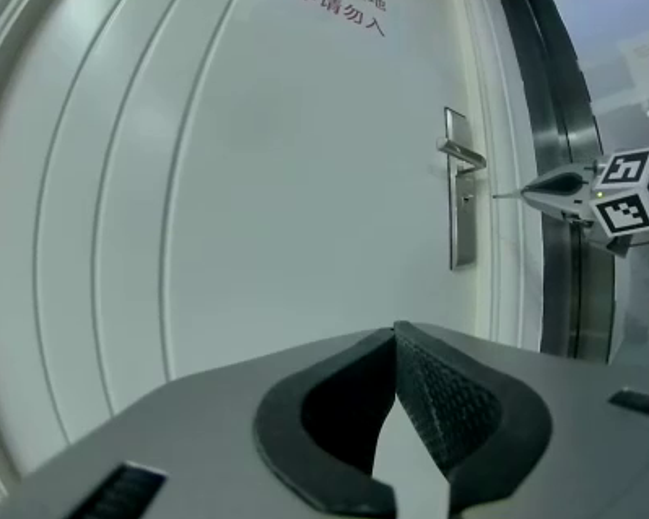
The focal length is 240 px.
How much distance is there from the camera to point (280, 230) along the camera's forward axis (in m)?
0.305

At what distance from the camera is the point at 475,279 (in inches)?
17.33

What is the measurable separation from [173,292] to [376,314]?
0.856ft

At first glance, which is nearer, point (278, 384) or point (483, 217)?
point (278, 384)

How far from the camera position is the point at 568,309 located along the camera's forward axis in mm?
463

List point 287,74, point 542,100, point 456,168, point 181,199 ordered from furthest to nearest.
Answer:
point 542,100, point 456,168, point 287,74, point 181,199

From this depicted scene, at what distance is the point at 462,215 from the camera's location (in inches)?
16.22

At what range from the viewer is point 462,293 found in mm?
427

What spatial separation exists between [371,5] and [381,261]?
19.57 inches

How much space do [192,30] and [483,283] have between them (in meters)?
0.653

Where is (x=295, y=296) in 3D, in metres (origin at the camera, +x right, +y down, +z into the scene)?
(-0.037, 0.047, 0.316)

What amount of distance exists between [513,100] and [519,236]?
414 millimetres

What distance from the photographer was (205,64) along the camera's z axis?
25.0 centimetres

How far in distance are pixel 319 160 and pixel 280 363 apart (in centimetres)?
28.3

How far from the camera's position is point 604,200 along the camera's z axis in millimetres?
149

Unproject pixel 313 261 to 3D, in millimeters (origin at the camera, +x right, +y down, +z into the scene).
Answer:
(-15, 2, 322)

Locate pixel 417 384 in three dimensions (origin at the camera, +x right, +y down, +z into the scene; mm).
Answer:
(34, 52, 91)

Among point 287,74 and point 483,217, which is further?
point 483,217

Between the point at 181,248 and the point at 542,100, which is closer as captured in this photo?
the point at 181,248

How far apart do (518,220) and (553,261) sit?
245mm

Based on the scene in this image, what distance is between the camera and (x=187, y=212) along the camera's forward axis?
267mm

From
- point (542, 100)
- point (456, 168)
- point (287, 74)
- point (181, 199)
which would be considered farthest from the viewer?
point (542, 100)

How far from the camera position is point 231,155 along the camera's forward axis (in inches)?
10.91
